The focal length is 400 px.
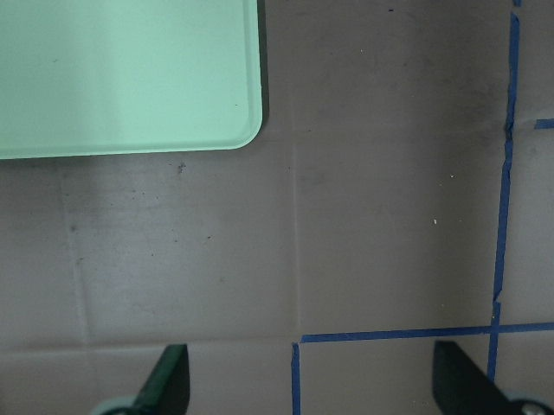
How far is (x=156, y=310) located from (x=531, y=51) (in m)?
0.498

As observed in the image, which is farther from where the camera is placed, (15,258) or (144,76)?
(15,258)

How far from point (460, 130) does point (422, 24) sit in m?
0.118

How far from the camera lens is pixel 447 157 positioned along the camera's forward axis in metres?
0.439

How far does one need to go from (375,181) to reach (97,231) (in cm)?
31.2

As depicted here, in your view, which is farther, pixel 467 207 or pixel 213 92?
pixel 467 207

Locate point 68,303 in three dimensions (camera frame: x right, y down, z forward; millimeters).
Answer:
(-240, 110, 461)

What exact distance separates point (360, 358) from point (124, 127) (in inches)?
14.94

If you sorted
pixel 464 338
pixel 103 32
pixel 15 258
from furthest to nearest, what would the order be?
pixel 464 338, pixel 15 258, pixel 103 32

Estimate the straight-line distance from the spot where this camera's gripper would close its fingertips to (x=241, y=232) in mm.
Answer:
296

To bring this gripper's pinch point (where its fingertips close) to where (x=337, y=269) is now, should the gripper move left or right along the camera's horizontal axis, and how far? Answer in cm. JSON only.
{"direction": "right", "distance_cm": 5.6}

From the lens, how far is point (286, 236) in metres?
0.452

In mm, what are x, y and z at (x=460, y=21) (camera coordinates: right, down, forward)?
(187, -193, 410)

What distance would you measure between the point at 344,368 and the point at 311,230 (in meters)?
0.180

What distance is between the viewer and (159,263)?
45.4cm

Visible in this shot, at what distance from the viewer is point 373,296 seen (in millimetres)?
471

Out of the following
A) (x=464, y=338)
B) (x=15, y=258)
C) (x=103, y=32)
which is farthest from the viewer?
(x=464, y=338)

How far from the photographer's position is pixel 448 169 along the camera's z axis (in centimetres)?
44.2

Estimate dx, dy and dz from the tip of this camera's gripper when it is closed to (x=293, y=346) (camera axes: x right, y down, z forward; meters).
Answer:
(0.006, 0.107, 0.320)

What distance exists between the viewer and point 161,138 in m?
0.426

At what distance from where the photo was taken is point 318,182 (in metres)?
0.441

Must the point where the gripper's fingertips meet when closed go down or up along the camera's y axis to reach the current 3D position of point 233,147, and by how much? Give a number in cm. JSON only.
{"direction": "up", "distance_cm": 12.3}

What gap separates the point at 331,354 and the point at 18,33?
48.6 cm

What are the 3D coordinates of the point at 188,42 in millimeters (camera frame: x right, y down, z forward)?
(-91, -169, 408)

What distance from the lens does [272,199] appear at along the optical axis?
44.3 centimetres

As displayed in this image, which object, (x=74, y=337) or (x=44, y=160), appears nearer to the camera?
(x=44, y=160)

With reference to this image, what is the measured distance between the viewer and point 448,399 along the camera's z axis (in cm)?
13.2
